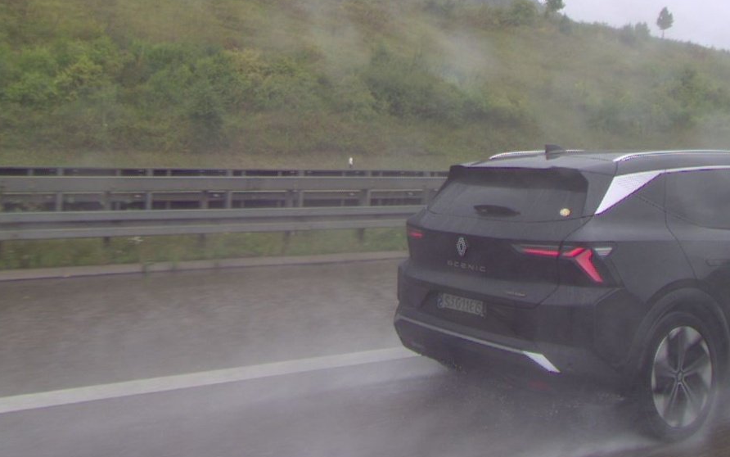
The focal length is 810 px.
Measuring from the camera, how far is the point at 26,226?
9291mm

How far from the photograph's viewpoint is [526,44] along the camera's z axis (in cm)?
7044

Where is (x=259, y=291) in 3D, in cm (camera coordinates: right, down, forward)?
(-45, 25, 340)

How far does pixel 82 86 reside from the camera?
34860mm

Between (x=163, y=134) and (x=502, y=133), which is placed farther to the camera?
(x=502, y=133)

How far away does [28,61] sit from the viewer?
34736mm

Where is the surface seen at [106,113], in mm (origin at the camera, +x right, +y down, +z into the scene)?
(-11152, -4735, 33751)

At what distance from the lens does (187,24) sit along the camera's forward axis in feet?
157

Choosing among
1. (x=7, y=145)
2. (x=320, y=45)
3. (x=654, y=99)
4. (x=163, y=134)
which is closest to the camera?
(x=7, y=145)

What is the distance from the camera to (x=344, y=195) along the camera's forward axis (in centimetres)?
339

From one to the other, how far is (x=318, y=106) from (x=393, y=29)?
22202mm

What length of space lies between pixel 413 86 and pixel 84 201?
114 feet

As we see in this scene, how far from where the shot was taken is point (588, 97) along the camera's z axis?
180 feet

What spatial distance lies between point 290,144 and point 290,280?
113ft

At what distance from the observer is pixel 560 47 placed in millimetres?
72278

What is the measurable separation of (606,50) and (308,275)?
258 feet

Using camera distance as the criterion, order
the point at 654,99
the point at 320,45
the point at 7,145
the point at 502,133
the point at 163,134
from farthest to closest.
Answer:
the point at 654,99, the point at 320,45, the point at 502,133, the point at 163,134, the point at 7,145

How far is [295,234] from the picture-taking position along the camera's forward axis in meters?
3.30

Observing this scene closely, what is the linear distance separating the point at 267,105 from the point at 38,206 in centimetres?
3091

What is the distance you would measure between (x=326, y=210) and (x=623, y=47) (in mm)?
82434

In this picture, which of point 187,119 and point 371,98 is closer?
point 187,119

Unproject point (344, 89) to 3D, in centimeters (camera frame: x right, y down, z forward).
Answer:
(-109, -718, 4294)

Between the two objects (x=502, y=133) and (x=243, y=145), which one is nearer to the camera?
(x=243, y=145)
